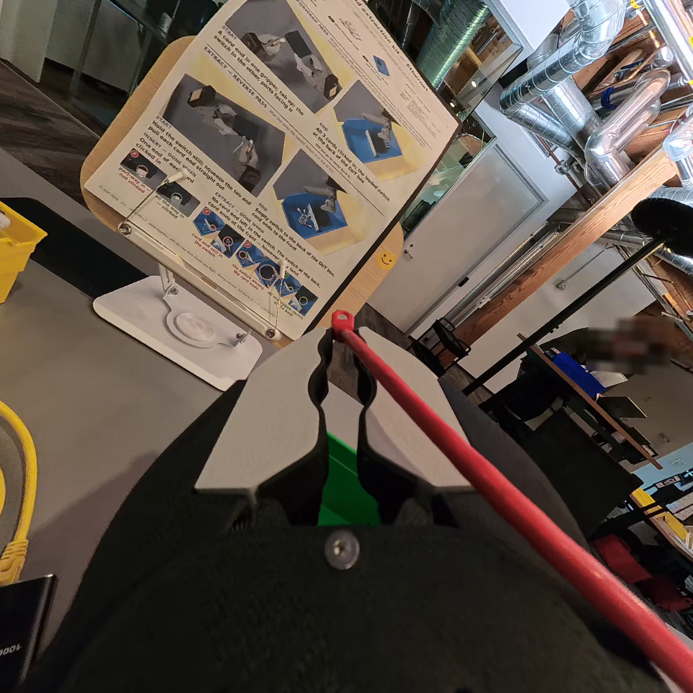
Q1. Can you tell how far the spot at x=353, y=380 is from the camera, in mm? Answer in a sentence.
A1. In this image, the depth of the spot at x=353, y=380 is roughly 2328mm.

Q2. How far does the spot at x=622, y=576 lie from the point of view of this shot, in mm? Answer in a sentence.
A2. The spot at x=622, y=576 is at a depth of 3205mm.

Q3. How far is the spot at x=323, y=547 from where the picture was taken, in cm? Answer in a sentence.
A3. From the lens, the spot at x=323, y=547 is about 5.1cm away.

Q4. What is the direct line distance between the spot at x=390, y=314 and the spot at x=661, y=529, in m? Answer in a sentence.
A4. The actual distance between the spot at x=390, y=314 and the spot at x=661, y=529 is close to 3.567m.

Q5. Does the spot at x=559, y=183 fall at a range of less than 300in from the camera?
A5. yes

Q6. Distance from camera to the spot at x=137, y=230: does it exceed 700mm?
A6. no

